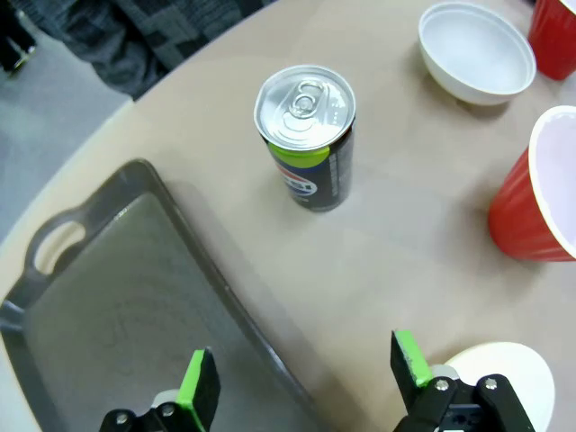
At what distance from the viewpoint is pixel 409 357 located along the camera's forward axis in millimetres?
105

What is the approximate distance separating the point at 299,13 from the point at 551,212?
11.39 inches

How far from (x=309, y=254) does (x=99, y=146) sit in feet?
0.715

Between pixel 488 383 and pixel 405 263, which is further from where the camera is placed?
pixel 405 263

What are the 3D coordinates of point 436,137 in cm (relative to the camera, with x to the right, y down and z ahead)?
(13.3, -7.3, 25.1)

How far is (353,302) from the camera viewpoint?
0.231m

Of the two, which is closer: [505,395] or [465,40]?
[505,395]

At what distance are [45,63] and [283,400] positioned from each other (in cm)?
202.8

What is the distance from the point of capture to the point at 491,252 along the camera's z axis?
0.230m

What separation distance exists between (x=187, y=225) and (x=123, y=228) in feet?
0.205

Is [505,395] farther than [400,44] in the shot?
No

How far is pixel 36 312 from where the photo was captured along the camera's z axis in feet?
0.805

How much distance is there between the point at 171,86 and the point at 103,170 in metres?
0.100

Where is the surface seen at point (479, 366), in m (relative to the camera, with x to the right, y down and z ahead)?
(0.153, 0.111, 0.202)

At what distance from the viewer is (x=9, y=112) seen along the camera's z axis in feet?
4.273

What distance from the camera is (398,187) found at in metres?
0.245

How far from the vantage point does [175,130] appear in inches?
10.55

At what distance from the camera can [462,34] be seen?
0.262 m

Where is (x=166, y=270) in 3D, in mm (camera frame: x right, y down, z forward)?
(-89, 37, 244)

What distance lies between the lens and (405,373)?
0.337 ft
